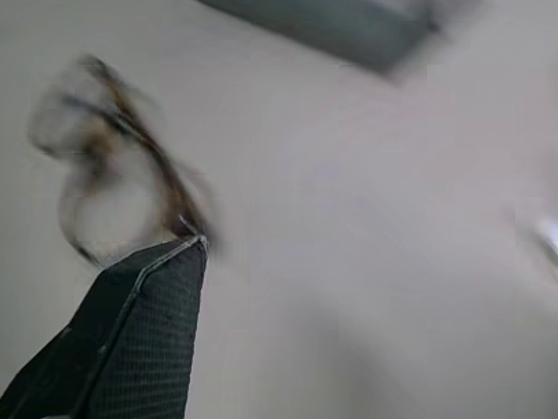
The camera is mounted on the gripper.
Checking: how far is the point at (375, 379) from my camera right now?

About 0.169m.

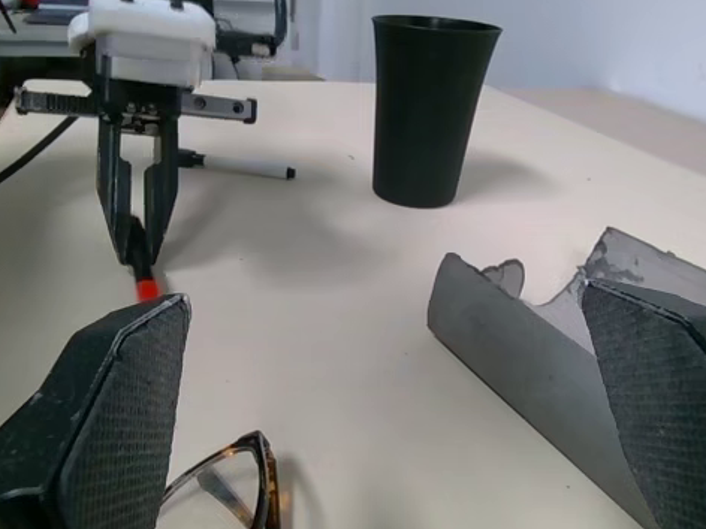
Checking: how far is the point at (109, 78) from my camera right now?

About 0.268m.

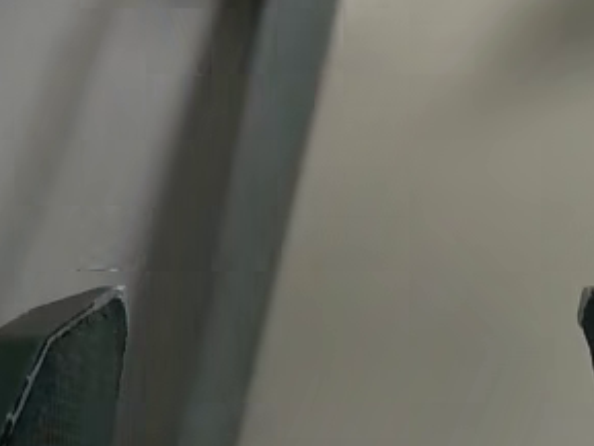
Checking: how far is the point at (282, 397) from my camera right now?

About 0.173m.

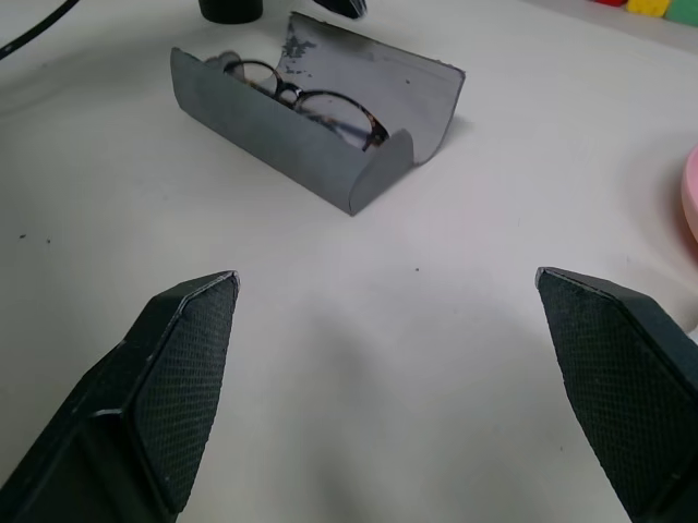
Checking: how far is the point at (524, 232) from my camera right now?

About 0.227m.

